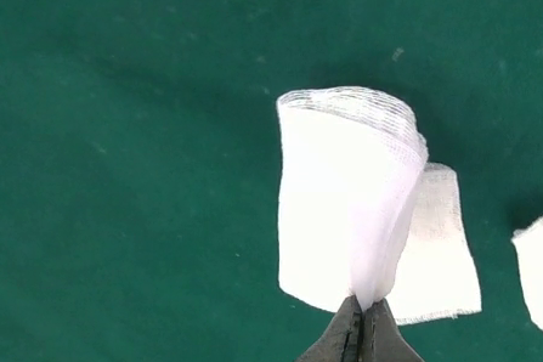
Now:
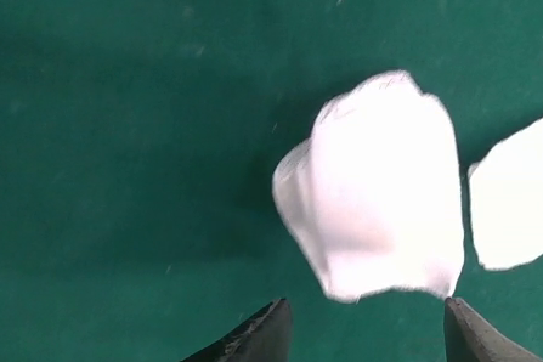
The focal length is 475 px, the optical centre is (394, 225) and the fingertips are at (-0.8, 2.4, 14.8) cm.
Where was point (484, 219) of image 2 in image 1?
[533, 280]
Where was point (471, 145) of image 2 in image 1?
[528, 207]
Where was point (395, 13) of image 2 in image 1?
[449, 72]
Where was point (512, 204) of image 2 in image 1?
out of view
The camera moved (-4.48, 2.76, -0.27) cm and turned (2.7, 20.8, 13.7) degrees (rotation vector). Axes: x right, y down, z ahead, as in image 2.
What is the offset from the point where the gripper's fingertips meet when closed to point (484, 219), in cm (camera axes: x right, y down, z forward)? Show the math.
In image 1: (533, 280)
Lens distortion: small
Without the rotation = (533, 280) rotated by (-2.7, -20.8, -13.7) degrees = (370, 287)
Disparity in x = 370 - 484 = -114 px
Pixels from centre = 370 - 394 = -24 px
Depth = (focal length · move right - pixels from centre · move ahead) / disparity = (475 · (-4.48) - (-24) · (-0.27)) / (-114) = (-2128 - 6.48) / (-114) = -2134.48 / (-114) = 18.7 cm
Right of the camera = (x - centre x) · depth / focal length = (484 - 394) · 18.7 / 475 = 3.5 cm
Down from the camera = (y - centre y) · depth / focal length = (219 - 225) · 18.7 / 475 = -0.2 cm
Offset = (right, down, depth) - fingertips = (3.5, -0.2, 18.7) - (-0.8, 2.4, 14.8) = (4.3, -2.6, 3.9) cm
Would the fingertips close on that exact spot? no
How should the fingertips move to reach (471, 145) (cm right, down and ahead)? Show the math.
In image 1: (528, 207)
Lens distortion: small
Without the rotation = (528, 207) rotated by (-2.7, -20.8, -13.7) degrees = (348, 220)
Disparity in x = 348 - 471 = -123 px
Pixels from centre = 348 - 394 = -46 px
Depth = (focal length · move right - pixels from centre · move ahead) / disparity = (475 · (-4.48) - (-46) · (-0.27)) / (-123) = (-2128 - 12.42) / (-123) = -2140.42 / (-123) = 17.4 cm
Right of the camera = (x - centre x) · depth / focal length = (471 - 394) · 17.4 / 475 = 2.8 cm
Down from the camera = (y - centre y) · depth / focal length = (145 - 225) · 17.4 / 475 = -2.9 cm
Offset = (right, down, depth) - fingertips = (2.8, -2.9, 17.4) - (-0.8, 2.4, 14.8) = (3.6, -5.3, 2.6) cm
Would the fingertips close on that exact spot? no
